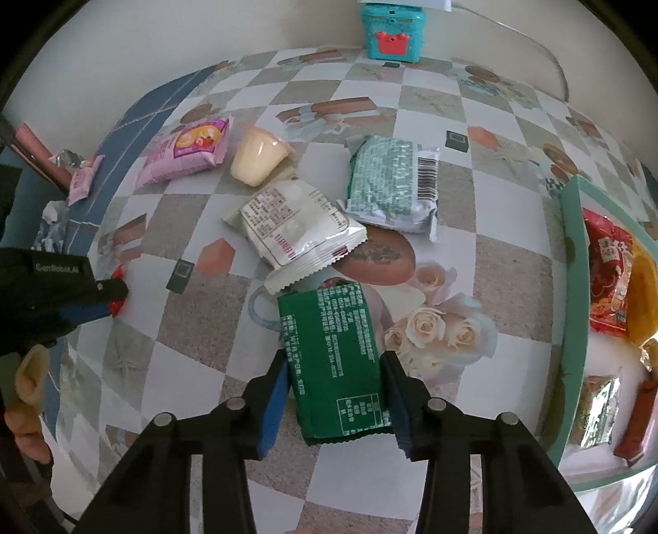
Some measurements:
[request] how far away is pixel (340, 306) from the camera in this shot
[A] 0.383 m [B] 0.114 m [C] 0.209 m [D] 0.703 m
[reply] [B] 0.114 m
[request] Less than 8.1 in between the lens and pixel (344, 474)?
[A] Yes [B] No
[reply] [A] Yes
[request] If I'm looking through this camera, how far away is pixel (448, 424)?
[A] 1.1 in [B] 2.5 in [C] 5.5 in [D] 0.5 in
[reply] [B] 2.5 in
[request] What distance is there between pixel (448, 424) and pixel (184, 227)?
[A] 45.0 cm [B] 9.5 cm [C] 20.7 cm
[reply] [C] 20.7 cm
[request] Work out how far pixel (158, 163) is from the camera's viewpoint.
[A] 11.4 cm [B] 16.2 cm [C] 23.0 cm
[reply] [B] 16.2 cm
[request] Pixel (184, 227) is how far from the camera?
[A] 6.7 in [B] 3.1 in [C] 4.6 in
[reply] [A] 6.7 in
